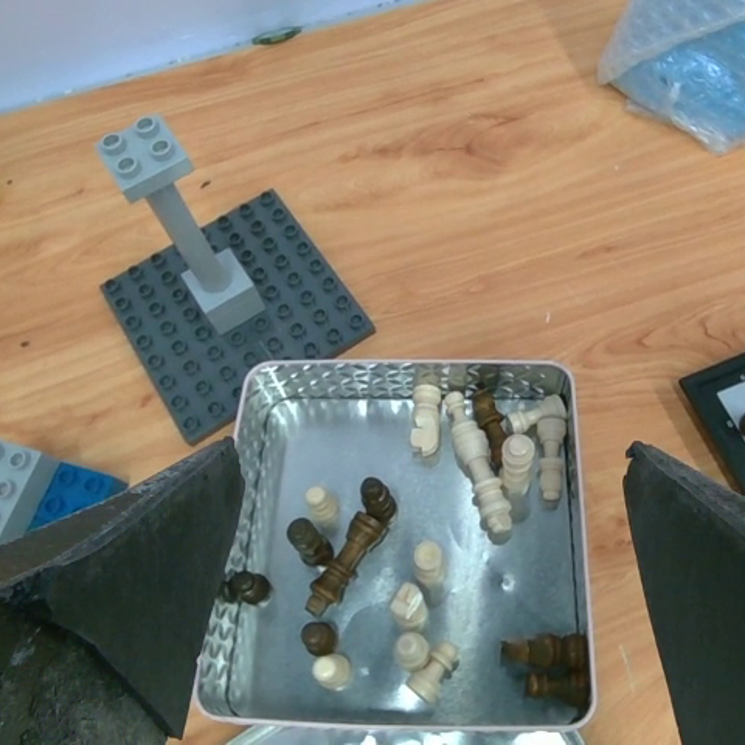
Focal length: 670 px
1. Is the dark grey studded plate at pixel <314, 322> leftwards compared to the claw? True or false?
true
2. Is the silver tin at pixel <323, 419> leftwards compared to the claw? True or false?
true
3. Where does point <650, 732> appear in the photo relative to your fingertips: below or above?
Point <650, 732> appears below the fingertips in the photo.
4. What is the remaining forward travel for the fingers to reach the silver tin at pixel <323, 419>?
Along where the gripper points, the separation between its tips and the silver tin at pixel <323, 419> is 145 mm.
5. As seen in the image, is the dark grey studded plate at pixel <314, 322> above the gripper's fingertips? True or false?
True.
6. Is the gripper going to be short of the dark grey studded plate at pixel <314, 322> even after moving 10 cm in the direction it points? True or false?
true
